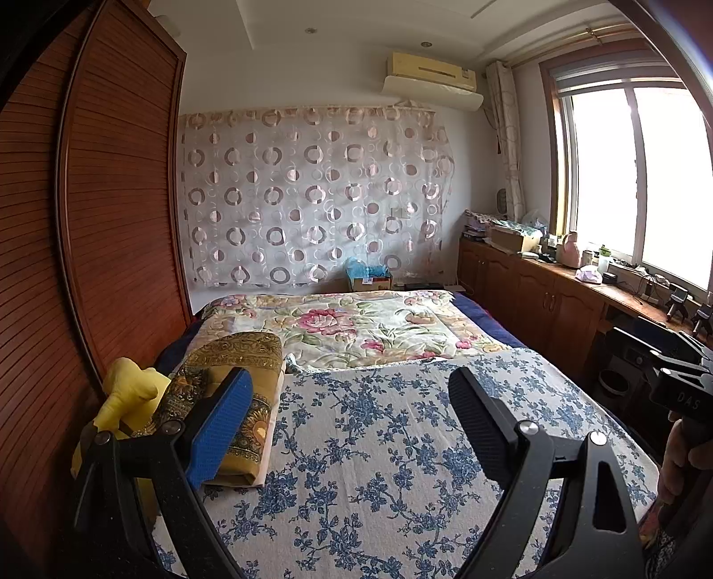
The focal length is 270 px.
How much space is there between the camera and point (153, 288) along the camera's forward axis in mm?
847

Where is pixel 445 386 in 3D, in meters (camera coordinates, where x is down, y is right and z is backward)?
(0.138, 0.154, -0.411)

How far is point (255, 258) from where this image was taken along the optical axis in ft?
6.492

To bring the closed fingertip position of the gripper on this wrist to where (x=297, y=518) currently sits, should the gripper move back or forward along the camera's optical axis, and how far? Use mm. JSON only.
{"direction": "forward", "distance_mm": 76}

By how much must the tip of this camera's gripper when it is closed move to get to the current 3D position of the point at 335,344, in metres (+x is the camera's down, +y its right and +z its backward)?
(0.133, -0.051, -0.907)

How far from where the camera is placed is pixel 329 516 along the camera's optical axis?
0.692 feet

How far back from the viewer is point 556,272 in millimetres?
1244

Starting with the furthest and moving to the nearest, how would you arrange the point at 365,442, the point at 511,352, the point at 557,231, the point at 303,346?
the point at 557,231 > the point at 303,346 > the point at 511,352 > the point at 365,442

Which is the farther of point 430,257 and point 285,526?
point 430,257

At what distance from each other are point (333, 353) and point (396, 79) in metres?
1.863

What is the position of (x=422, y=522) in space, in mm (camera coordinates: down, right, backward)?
(220, 73, -201)

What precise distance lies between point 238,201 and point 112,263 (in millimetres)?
1374

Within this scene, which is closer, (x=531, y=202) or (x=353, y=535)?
(x=353, y=535)

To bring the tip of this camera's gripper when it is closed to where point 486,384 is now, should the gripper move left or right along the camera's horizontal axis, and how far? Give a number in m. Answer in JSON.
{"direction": "right", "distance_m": 0.228}

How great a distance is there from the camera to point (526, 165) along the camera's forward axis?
167.4 cm

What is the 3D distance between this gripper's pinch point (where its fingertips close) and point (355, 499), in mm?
199

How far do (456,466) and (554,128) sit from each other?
7.246ft

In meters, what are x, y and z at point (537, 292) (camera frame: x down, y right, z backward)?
(-0.051, 1.147, -1.399)

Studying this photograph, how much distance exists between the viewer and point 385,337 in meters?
1.092

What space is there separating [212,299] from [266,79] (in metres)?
1.794

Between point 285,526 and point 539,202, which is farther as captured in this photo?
point 539,202

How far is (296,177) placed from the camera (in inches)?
71.91

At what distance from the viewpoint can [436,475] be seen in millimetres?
256

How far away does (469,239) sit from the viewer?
209.2 cm

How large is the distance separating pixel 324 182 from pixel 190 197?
1036 millimetres

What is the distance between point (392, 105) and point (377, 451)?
2.223 metres

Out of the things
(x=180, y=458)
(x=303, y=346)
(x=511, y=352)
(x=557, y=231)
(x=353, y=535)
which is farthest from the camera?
(x=557, y=231)
